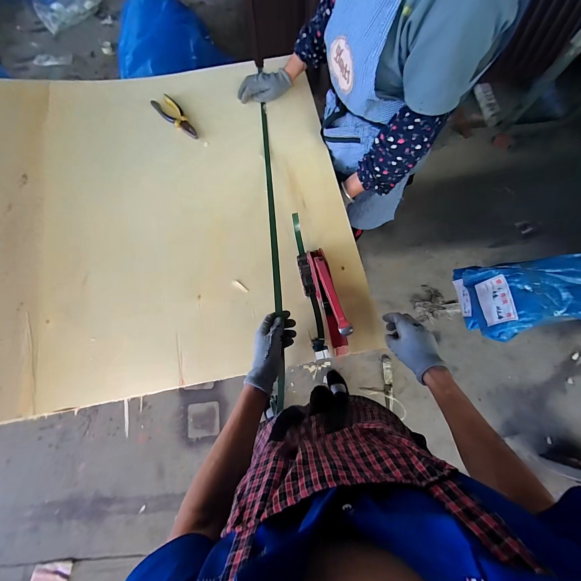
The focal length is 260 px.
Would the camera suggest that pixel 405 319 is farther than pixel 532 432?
No

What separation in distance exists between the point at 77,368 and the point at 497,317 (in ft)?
4.00

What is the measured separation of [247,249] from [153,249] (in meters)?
0.27

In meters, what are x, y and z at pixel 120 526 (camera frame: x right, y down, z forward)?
(-0.815, 1.132, 1.258)

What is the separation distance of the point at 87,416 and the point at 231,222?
54.53 inches

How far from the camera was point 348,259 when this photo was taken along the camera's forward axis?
0.66 metres

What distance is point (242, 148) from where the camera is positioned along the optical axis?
2.649 feet

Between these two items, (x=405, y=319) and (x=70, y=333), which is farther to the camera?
(x=70, y=333)

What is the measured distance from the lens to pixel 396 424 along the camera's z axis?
1.664 ft

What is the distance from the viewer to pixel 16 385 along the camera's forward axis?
60.1 centimetres

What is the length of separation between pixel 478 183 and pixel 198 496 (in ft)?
7.32

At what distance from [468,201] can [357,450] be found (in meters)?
2.02

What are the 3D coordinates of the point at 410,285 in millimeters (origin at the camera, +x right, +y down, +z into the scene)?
(720, -27, 1565)

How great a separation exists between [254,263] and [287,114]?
1.672 ft

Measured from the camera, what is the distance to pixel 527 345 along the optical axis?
1537mm

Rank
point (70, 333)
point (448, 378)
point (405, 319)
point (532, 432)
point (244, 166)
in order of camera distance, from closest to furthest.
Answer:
point (448, 378)
point (405, 319)
point (70, 333)
point (244, 166)
point (532, 432)

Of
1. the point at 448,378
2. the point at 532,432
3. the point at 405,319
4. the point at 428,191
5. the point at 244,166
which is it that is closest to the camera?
the point at 448,378

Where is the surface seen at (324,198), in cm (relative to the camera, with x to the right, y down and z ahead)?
(9.5, -25.6, 73.0)

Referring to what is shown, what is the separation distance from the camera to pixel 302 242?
68.3 cm

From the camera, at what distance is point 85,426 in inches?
53.40

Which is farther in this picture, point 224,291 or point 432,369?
point 224,291

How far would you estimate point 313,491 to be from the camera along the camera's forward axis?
0.740 ft

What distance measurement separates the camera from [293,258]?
2.151 ft
